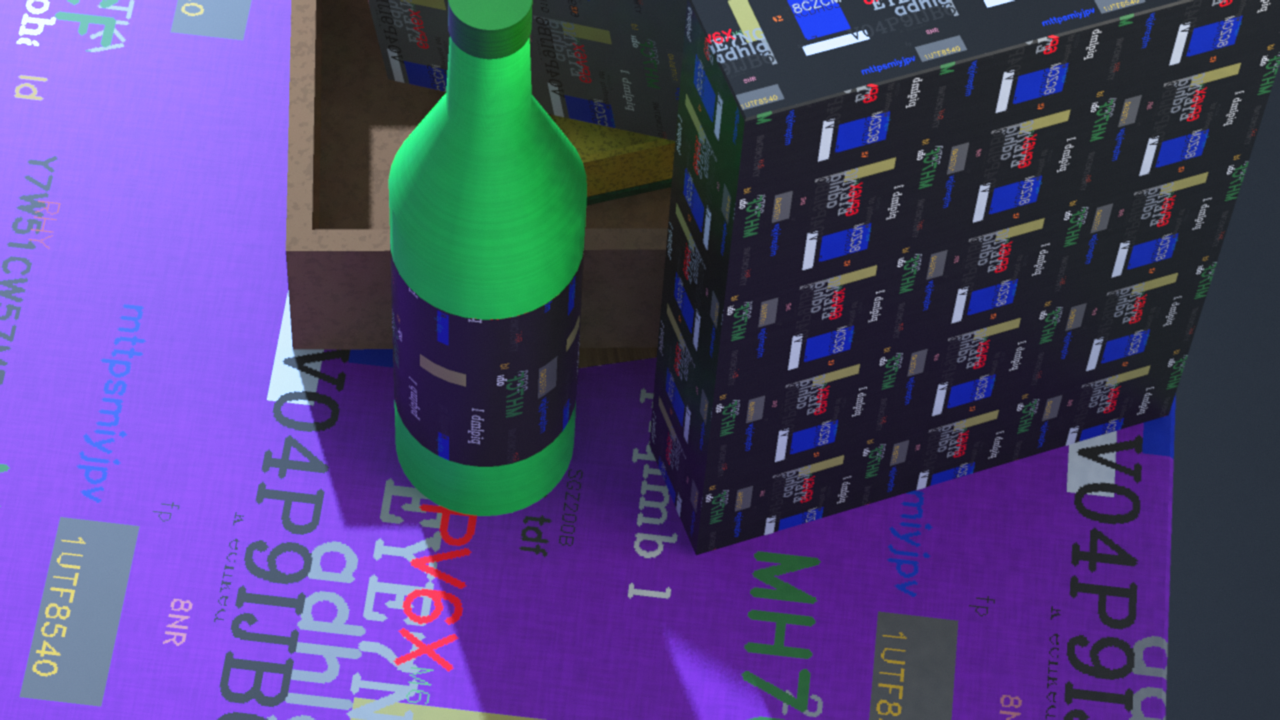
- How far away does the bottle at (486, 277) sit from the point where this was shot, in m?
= 1.36
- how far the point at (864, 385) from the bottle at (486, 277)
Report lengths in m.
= 0.17
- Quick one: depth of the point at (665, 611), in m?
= 1.49
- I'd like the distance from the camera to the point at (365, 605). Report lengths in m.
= 1.49
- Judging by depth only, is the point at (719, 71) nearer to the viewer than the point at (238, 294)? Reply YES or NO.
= YES
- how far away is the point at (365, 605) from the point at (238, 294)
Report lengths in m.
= 0.16
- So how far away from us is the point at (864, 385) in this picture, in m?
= 1.44
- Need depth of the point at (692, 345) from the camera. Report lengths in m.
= 1.41
